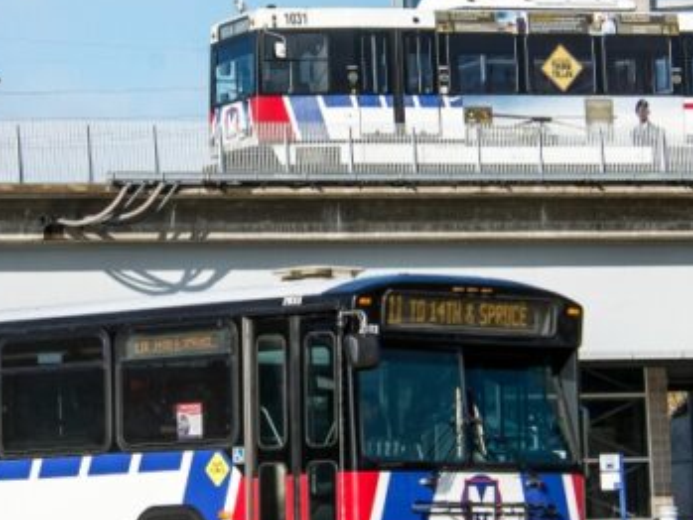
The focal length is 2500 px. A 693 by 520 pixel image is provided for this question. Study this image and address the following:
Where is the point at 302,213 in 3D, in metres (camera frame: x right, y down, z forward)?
(-0.72, -0.77, 41.49)

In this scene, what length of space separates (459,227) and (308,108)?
17.2 ft

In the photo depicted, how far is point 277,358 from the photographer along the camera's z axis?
20.3m

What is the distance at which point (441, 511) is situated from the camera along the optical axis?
20201mm

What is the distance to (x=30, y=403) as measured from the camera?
21844 mm

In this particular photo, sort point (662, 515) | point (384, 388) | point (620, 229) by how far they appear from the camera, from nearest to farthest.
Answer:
point (384, 388) → point (662, 515) → point (620, 229)

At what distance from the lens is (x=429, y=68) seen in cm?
4732

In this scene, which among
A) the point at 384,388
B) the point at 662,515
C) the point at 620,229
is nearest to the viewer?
the point at 384,388

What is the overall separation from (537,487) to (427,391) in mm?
1239

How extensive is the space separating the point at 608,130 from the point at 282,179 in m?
8.35

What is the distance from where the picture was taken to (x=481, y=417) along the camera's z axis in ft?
67.8

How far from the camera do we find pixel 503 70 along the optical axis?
4800 cm

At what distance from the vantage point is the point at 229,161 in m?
41.4

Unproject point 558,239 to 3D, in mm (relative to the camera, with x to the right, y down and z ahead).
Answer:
(3619, -357, 42924)

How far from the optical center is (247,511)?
65.9 ft

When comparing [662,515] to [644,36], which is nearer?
[662,515]

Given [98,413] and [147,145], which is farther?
[147,145]

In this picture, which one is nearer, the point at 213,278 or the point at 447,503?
the point at 447,503

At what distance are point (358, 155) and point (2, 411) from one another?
20896 mm

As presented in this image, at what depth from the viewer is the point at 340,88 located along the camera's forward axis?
152ft

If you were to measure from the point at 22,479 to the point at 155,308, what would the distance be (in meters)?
2.05

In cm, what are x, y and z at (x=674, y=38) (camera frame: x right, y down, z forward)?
(639, -433, 4921)

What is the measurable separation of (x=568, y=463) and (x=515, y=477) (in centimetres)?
71
